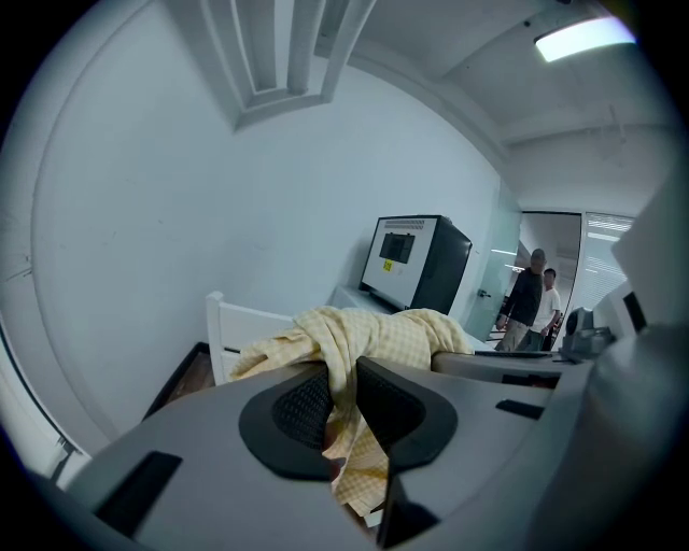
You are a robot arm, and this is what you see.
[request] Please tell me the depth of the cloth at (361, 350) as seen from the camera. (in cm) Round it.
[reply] 10 cm, roughly.
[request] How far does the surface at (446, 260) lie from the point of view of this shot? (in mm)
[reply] Approximately 663 mm.
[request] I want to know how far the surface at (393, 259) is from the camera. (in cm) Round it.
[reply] Somewhere near 78 cm.
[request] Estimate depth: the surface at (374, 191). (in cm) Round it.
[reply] Somewhere near 102 cm.
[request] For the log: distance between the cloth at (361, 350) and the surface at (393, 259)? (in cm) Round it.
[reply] About 73 cm.
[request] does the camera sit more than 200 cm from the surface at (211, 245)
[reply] No
